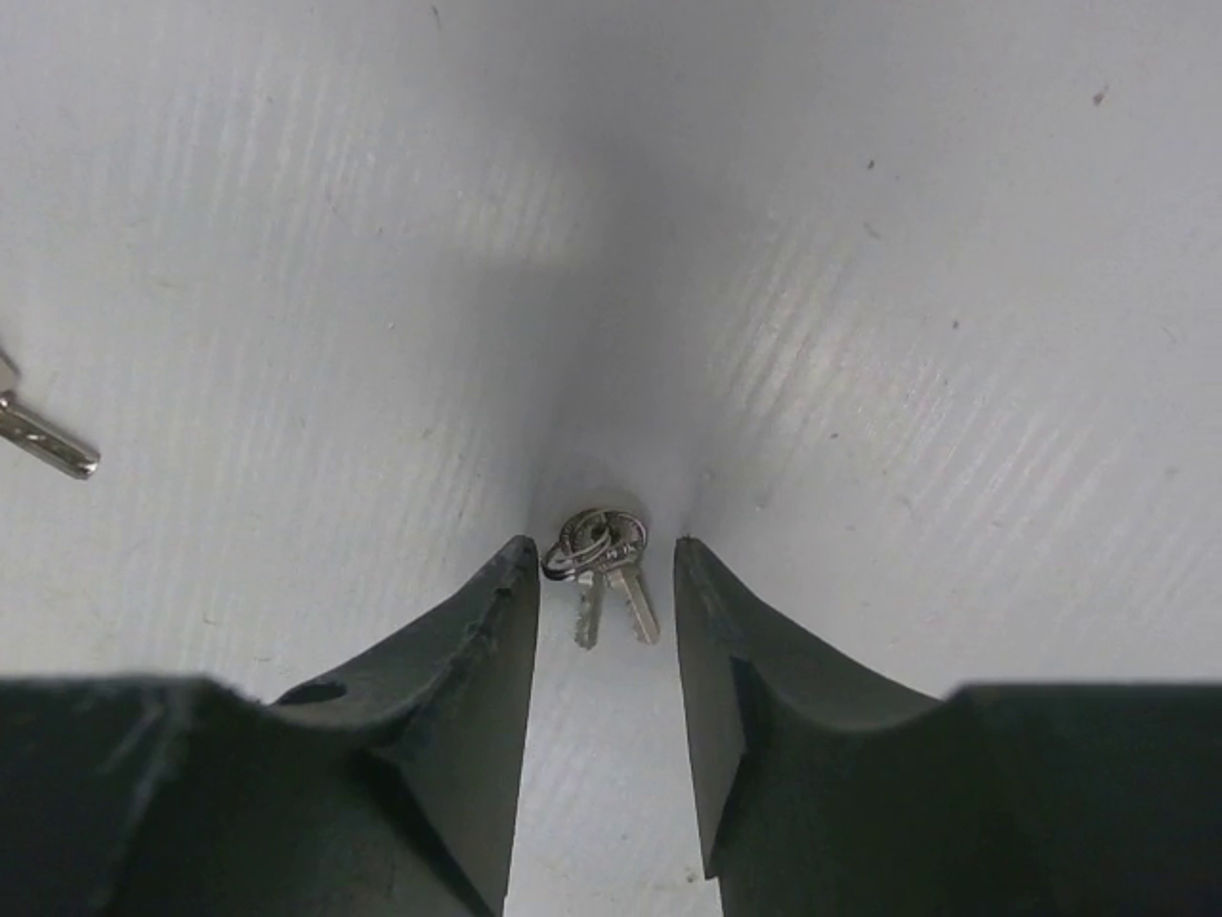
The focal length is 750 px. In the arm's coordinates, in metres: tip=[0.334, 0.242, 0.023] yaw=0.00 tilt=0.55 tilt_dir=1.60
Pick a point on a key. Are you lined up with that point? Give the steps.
Key: pixel (23, 428)
Spot straight below the gripper: (606, 546)
Error right in the picture ≈ -0.114 m
Error up in the picture ≈ 0.024 m
Picture right, in the arm's axes = (cos(yaw), sin(yaw)) = (cos(0.00), sin(0.00)) = (1.000, 0.000)
Picture up, in the arm's axes = (-sin(yaw), cos(yaw)) = (0.000, 1.000)
Move = error right × picture right + error up × picture up = -0.114 × (1.000, 0.000) + 0.024 × (0.000, 1.000) = (-0.114, 0.024) m
New position = tip + move = (0.334, 0.242) + (-0.114, 0.024) = (0.220, 0.266) m
Length of the move = √((-0.114)² + 0.024²) = 0.116 m
Lined up (within 0.02 m)? 0.116 ≥ 0.02, so no
